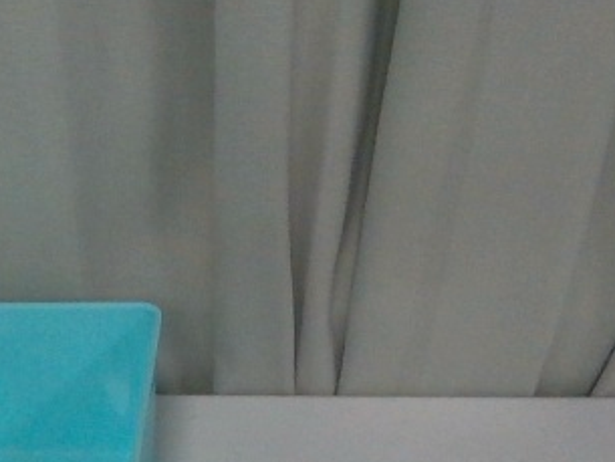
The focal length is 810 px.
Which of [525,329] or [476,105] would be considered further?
[525,329]

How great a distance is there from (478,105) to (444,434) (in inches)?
8.13

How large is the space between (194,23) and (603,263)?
0.29 m

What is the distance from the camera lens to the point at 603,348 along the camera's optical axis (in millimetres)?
549

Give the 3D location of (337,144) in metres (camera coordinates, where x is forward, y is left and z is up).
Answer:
(0.447, -0.016, 0.046)

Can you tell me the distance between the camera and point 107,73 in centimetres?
43.2

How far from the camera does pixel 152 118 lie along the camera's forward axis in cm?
44.8

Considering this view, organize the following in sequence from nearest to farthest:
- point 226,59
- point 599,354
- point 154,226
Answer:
point 226,59 < point 154,226 < point 599,354

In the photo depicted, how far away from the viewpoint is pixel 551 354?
54.6 centimetres

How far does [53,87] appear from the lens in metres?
0.43

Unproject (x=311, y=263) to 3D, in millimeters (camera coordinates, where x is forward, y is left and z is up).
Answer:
(479, -2, -20)

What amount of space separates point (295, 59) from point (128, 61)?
3.49 inches

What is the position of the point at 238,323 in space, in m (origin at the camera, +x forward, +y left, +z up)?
(0.496, 0.043, -0.058)

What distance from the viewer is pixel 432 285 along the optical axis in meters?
0.50

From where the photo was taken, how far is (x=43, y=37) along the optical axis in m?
0.41

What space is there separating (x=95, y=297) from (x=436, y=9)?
0.26 m

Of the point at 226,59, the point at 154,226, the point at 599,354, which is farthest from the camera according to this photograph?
the point at 599,354

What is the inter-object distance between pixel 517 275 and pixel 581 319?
0.07 metres

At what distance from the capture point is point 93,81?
432mm

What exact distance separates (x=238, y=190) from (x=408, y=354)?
16.6 cm

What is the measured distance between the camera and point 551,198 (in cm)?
47.2

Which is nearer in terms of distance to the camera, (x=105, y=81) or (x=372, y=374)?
(x=105, y=81)

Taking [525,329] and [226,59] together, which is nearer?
[226,59]
